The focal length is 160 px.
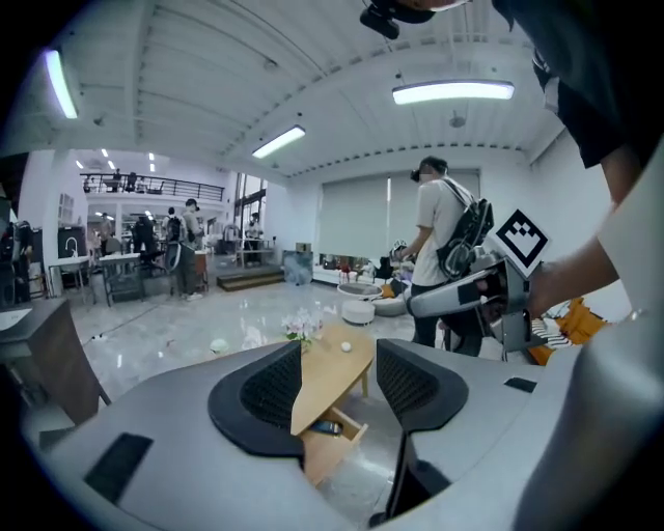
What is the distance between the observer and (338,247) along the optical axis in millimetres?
3723

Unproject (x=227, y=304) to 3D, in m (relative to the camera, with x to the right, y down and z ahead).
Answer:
(-1.713, 0.644, 2.175)

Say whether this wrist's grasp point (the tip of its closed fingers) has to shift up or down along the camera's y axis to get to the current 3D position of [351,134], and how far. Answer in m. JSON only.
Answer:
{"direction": "up", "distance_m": 2.253}

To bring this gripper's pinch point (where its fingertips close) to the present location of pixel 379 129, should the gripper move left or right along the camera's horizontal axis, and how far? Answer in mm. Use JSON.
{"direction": "right", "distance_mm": 685}

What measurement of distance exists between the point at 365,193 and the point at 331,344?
3.246m

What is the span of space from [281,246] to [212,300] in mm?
2559

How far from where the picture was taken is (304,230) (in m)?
4.044

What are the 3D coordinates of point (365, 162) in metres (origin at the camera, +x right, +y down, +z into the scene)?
(0.641, -2.160, 2.953)

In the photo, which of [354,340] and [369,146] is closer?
[354,340]

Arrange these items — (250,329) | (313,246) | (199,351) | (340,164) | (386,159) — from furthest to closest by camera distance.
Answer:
(313,246) → (340,164) → (386,159) → (250,329) → (199,351)

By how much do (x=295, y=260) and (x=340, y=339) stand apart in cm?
289.4

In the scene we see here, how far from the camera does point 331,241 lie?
12.500 ft

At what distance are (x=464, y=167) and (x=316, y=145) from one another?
107.92 inches

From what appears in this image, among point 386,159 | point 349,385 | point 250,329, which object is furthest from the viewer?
point 386,159

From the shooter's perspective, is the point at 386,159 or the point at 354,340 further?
the point at 386,159

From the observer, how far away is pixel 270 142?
1.958 meters

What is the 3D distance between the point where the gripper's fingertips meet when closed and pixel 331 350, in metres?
0.801

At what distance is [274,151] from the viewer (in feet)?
9.092

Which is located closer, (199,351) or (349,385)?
(349,385)

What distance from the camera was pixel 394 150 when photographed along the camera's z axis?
2542 millimetres

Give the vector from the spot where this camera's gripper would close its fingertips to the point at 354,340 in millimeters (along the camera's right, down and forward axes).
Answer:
(108, 416, 790)

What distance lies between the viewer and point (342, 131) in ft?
6.985

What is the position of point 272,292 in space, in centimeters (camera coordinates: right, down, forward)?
(-123.8, 57.0, 293.5)

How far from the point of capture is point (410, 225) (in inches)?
112.93

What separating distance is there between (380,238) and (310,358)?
2.897 m

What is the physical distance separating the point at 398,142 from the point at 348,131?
0.922 meters

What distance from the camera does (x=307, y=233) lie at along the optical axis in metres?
4.002
